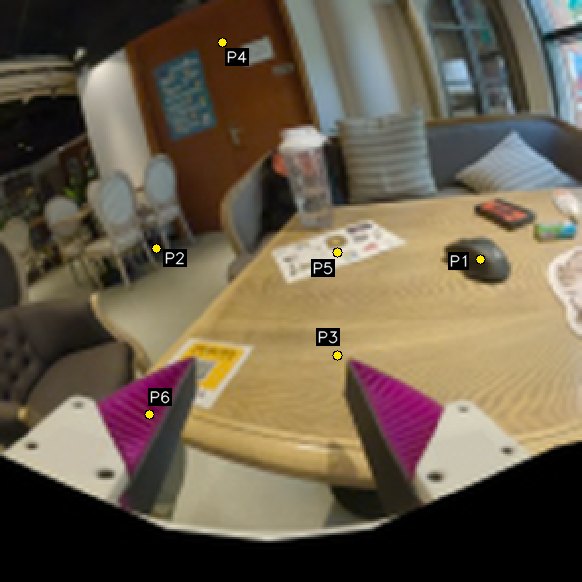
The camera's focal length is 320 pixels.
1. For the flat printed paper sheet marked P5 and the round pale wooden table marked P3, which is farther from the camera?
The flat printed paper sheet
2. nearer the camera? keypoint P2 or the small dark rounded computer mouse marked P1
The small dark rounded computer mouse marked P1
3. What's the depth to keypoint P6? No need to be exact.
Approx. 102 mm
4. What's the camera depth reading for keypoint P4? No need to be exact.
Approx. 2408 mm
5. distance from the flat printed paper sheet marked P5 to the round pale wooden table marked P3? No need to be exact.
Approx. 267 mm
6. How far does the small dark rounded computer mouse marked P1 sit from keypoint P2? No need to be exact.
Approx. 3623 mm
